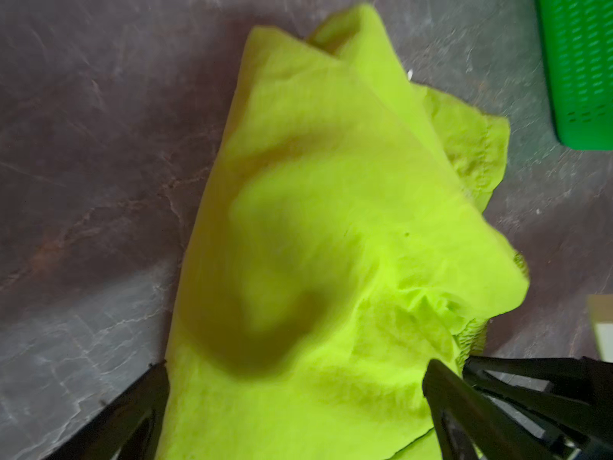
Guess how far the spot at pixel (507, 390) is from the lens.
20.9 centimetres.
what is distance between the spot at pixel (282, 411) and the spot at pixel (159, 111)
17.4 centimetres
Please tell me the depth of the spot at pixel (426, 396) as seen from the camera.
The camera is 9.7 centimetres from the spot at pixel (426, 396).
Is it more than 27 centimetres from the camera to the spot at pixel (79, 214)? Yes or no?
No.
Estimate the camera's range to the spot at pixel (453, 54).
Close to 24.4 centimetres.
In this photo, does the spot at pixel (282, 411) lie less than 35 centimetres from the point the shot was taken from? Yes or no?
Yes.
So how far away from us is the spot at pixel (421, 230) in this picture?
I'd estimate 14.7 centimetres.
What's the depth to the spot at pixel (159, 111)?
Roughly 14.2 centimetres from the viewpoint.
